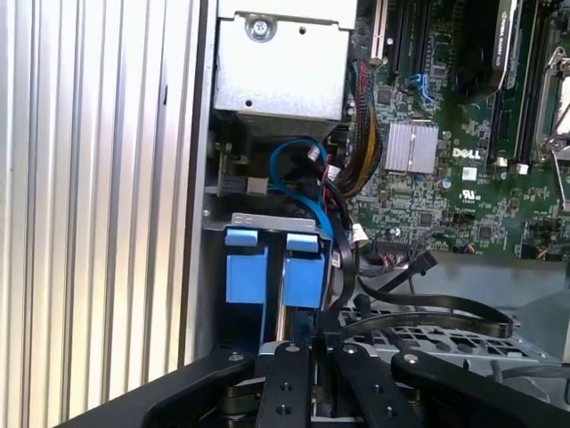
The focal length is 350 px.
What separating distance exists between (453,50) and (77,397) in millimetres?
488

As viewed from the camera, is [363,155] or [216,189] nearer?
[216,189]

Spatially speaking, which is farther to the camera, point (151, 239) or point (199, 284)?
point (151, 239)

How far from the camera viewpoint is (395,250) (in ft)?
1.060

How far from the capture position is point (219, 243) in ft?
0.671

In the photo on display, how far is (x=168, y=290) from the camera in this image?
345 millimetres

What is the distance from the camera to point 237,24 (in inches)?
6.54

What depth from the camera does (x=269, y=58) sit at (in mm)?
168

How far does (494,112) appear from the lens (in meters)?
0.313

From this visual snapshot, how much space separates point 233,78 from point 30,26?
278 millimetres

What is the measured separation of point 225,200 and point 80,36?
0.787 ft

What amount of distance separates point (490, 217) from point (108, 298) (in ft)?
1.229

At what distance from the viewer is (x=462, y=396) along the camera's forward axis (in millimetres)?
88

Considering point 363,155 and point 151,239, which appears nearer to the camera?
point 363,155

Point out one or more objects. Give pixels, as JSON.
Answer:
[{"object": "thin blue cable", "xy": [294, 156]}]

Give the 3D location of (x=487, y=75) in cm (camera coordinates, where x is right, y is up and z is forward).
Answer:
(14.3, 10.1, 24.6)

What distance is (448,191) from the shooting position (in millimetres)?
323

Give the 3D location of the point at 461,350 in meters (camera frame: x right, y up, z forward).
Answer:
(0.132, -0.100, 0.262)
